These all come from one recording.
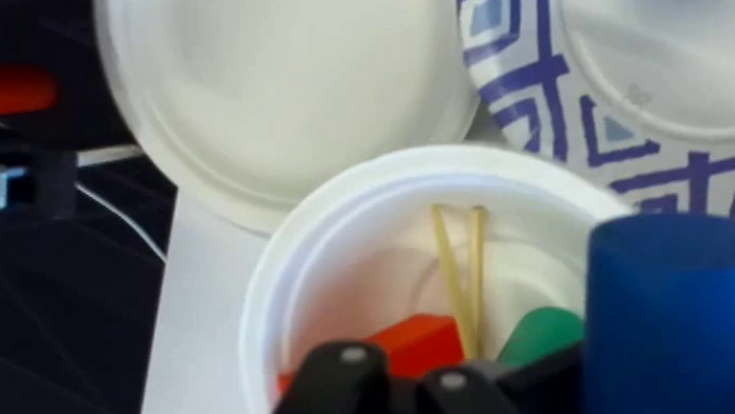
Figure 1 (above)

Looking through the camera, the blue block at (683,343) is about 116 millimetres away.
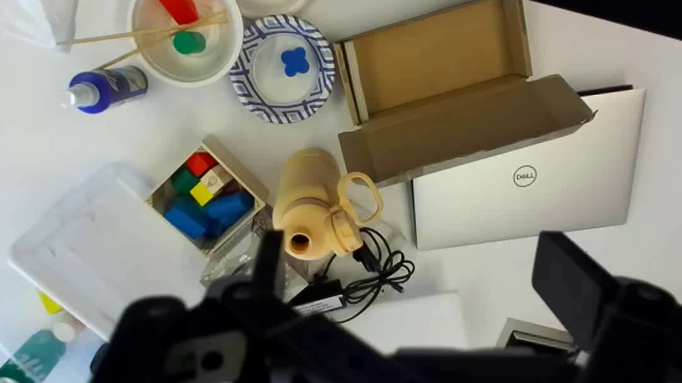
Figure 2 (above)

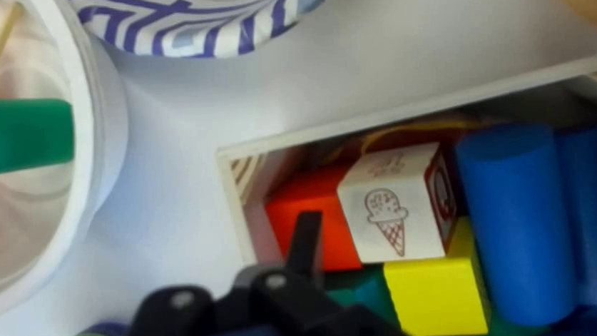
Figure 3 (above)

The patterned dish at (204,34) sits 195 millimetres from the camera.
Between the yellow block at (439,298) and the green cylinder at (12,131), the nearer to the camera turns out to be the yellow block.
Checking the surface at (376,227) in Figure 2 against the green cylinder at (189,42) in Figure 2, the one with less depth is the green cylinder at (189,42) in Figure 2.
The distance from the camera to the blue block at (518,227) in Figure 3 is 151 millimetres.
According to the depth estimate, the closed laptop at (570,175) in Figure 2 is 754 millimetres from the camera.
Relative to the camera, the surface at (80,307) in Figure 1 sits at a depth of 1513 millimetres.
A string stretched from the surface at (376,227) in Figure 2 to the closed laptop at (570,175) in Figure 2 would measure 318 millimetres.
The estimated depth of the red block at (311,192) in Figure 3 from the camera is 180 millimetres.
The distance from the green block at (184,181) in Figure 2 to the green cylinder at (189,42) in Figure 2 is 202 millimetres.
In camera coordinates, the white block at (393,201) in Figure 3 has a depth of 164 millimetres.
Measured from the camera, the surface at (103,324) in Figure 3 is 266 millimetres away.
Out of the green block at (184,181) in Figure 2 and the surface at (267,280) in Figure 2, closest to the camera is the surface at (267,280) in Figure 2.
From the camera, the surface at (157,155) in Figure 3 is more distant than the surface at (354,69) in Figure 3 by 34 millimetres.
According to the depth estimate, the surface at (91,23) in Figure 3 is 208 millimetres from the camera.
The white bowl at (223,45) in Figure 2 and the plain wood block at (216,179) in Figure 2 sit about 193 millimetres from each other.
